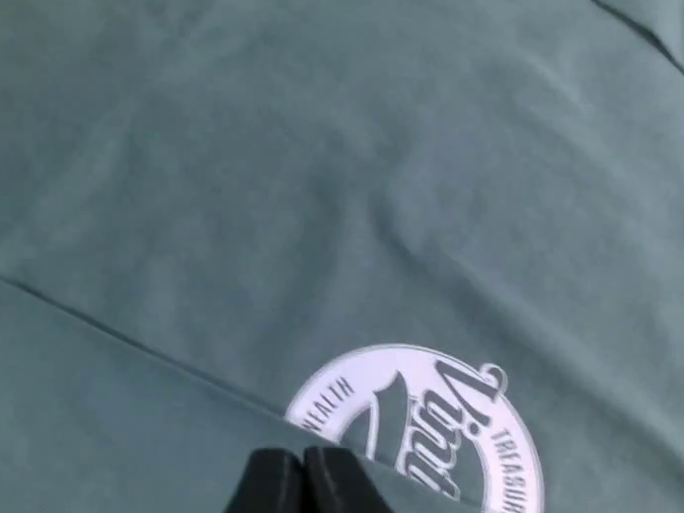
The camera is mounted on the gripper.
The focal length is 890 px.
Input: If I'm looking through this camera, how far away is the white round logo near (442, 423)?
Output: 11.2 inches
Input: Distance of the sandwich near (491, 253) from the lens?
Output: no sandwich visible
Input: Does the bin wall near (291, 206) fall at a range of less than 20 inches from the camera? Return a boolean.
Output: not in view
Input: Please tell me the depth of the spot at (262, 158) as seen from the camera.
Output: 12.2 inches
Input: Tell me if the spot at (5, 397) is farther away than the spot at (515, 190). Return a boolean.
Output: false
